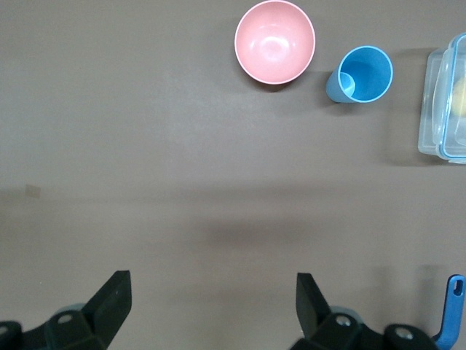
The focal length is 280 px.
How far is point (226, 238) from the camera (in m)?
0.567
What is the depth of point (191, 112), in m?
0.537
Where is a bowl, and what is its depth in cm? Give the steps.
Location: (275, 36)
Edges: (234, 42), (314, 42)
Size in pixels = 314 - 234 = 80 px
Physical size ≈ 13.6 cm
Depth = focal length × physical size / size in pixels = 280 × 13.6 / 80 = 47.6 cm
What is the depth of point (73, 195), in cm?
55.9
